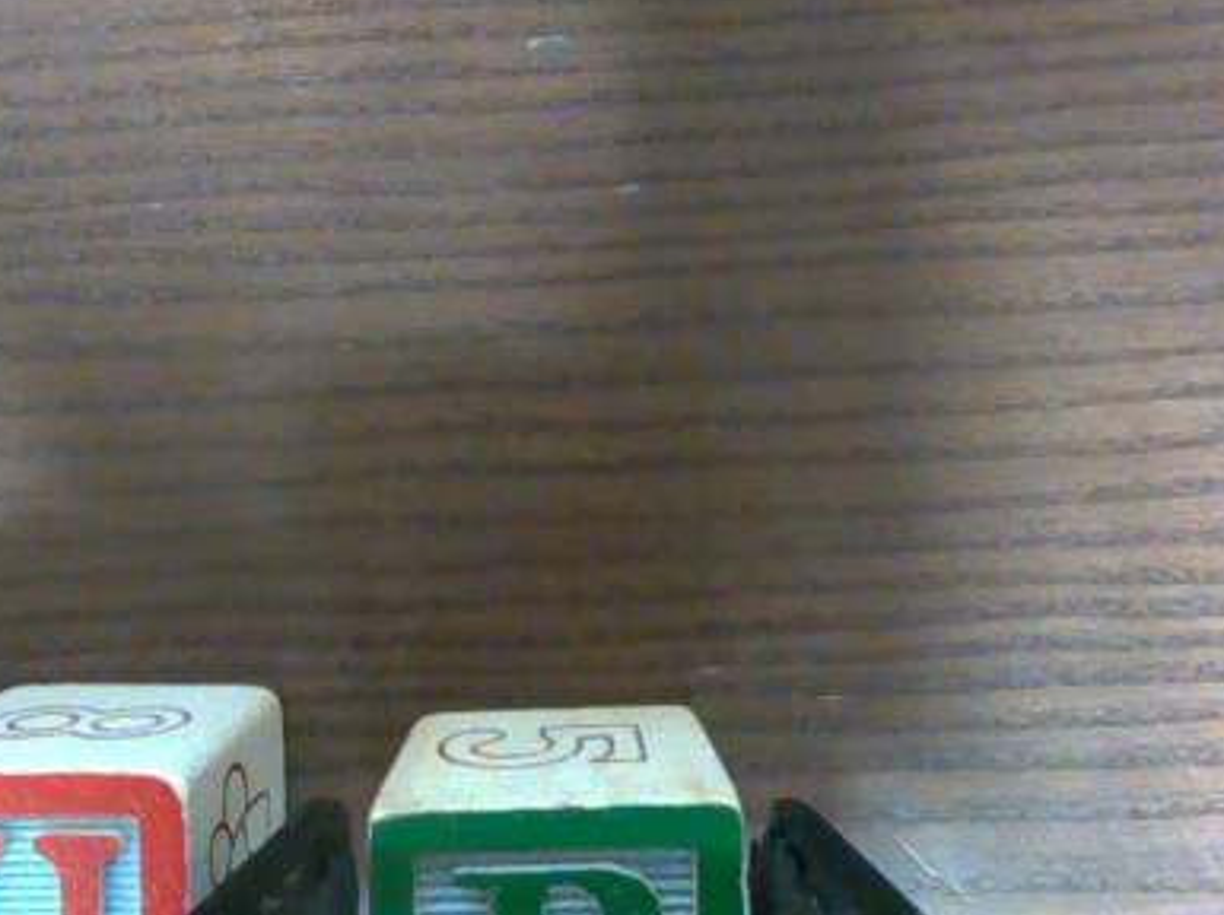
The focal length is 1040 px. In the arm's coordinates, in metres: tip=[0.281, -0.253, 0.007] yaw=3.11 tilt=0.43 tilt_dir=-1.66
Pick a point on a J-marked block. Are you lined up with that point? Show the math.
J-marked block: pixel (554, 824)
Spot straight below the gripper: (535, 862)
Offset right in the image: about 0.001 m
Offset up in the image: about 0.009 m
Image right, in the arm's axes = (cos(yaw), sin(yaw)) = (cos(3.11), sin(3.11)) = (-1.000, 0.032)
Image up, in the arm's axes = (-sin(yaw), cos(yaw)) = (-0.032, -1.000)
Move = offset right * image right + offset up * image up = 0.001 * (-1.000, 0.032) + 0.009 * (-0.032, -1.000) = (-0.001, -0.009) m
Target = tip + move = (0.281, -0.253) + (-0.001, -0.009) = (0.280, -0.262) m
Distance to move = sqrt((-0.001)^2 + (-0.009)^2) = 0.009 m
Lined up (within 0.02 m)? 0.009 < 0.02, so yes
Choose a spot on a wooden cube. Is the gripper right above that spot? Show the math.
Wooden cube: pixel (33, 833)
Spot straight below the gripper: (535, 862)
Offset right in the image: about -0.039 m
Offset up in the image: about 0.007 m
Image right, in the arm's axes = (cos(yaw), sin(yaw)) = (cos(3.11), sin(3.11)) = (-1.000, 0.032)
Image up, in the arm's axes = (-sin(yaw), cos(yaw)) = (-0.032, -1.000)
Move = offset right * image right + offset up * image up = -0.039 * (-1.000, 0.032) + 0.007 * (-0.032, -1.000) = (0.039, -0.008) m
Target = tip + move = (0.281, -0.253) + (0.039, -0.008) = (0.320, -0.261) m
Distance to move = sqrt(0.039^2 + (-0.008)^2) = 0.040 m
Lined up (within 0.02 m)? 0.040 >= 0.02, so no
